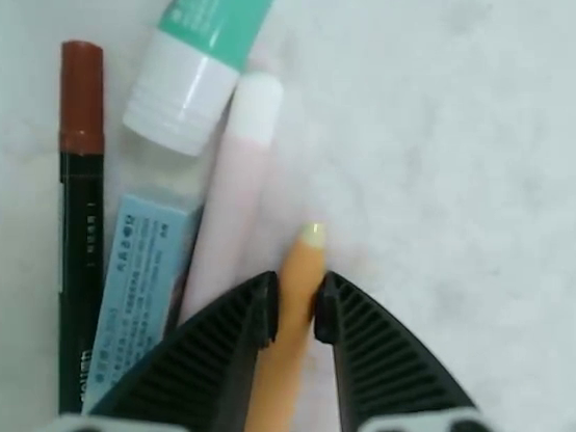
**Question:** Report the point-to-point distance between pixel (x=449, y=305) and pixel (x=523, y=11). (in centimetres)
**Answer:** about 8.9 cm

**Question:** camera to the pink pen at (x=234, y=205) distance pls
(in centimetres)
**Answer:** about 13.4 cm

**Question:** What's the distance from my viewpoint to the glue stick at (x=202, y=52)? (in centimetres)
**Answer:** about 11.8 cm

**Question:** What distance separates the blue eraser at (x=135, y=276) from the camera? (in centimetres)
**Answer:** about 13.1 cm

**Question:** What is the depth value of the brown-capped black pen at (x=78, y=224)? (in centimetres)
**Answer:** about 13.4 cm

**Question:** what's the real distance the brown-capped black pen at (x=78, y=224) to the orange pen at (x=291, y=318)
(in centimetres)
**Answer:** about 6.5 cm

